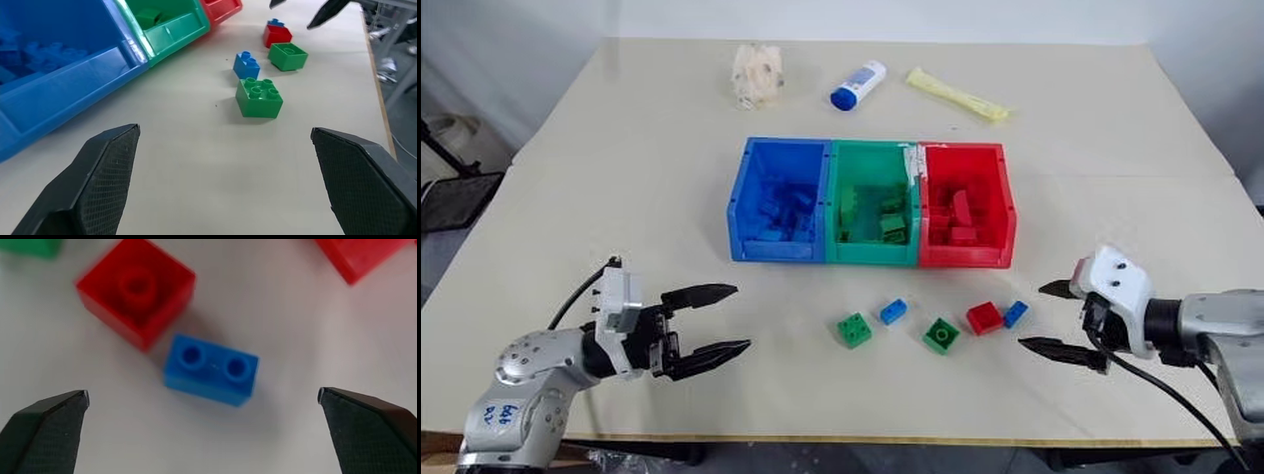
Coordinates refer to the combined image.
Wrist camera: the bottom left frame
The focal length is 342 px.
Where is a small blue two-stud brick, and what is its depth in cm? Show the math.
Position in the image: (211, 370)
Endpoints: (166, 358), (253, 383)
Size in the image = sqrt((253 - 166)^2 + (383 - 358)^2) = 91 px
Physical size: about 3.3 cm
Depth = focal length * physical size / size in the image = 342 * 3.3 / 91 = 12.4 cm
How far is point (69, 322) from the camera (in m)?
0.15
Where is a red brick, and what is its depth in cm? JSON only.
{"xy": [136, 289], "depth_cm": 13.3}
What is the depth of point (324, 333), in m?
0.15
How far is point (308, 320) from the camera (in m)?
0.15
